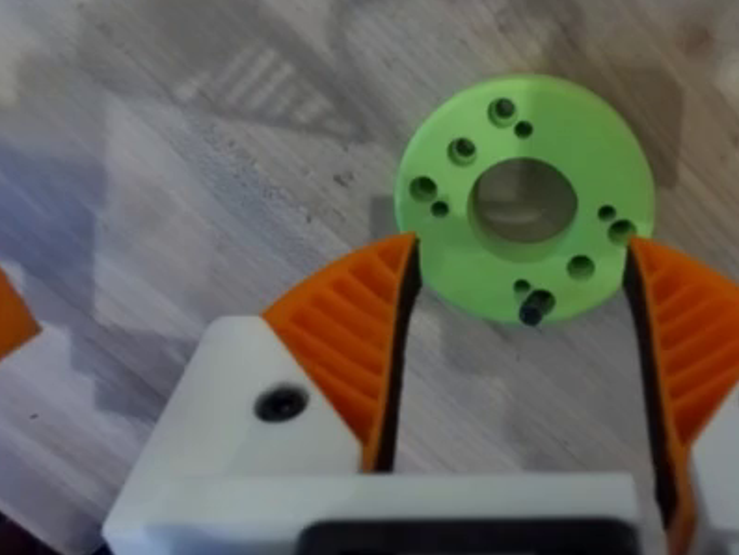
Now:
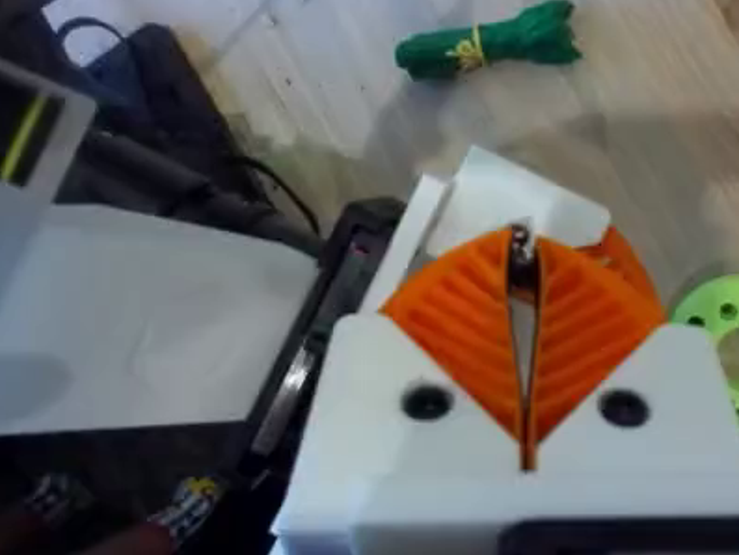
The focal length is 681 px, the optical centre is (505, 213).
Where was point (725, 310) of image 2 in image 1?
[460, 150]
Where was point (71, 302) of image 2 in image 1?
out of view
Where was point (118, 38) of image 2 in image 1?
out of view
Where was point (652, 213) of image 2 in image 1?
[310, 28]
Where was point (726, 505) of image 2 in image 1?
on the gripper
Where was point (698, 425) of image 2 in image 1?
on the gripper
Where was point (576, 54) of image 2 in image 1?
out of view
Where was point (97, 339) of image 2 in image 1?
out of view
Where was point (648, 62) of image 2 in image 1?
out of view
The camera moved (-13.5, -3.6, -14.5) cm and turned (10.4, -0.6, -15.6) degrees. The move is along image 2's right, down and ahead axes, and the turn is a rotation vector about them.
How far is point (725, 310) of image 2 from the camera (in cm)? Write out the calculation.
In image 1: (460, 150)
Lens distortion: small
Without the rotation = (460, 150) rotated by (-10.4, 0.6, 15.6) degrees = (469, 264)
Parallax in x = 469 - 725 = -256 px
Pixels from centre = 469 - 505 = -36 px
Depth = (focal length × move right - pixels from centre × move ahead) / parallax = (681 × (-13.5) - (-36) × (-14.5)) / (-256) = (-9193.5 - 522) / (-256) = -9715.5 / (-256) = 38.0 cm
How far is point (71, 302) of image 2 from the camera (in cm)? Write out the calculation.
In image 1: out of view, so can't triangulate
Estimated depth ≈ 15.9 cm
